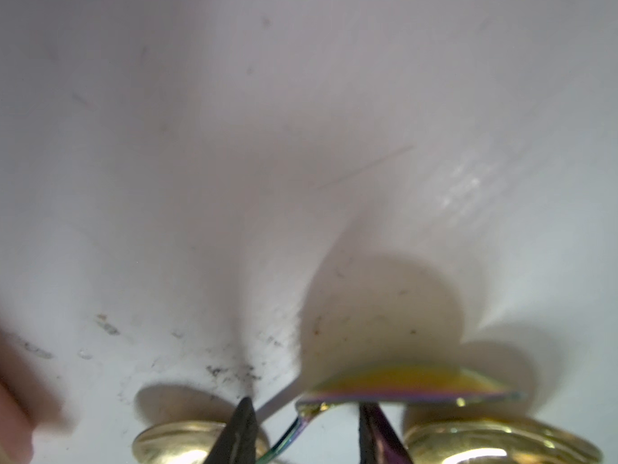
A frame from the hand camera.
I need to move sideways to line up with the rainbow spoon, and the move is 2.3 cm right.
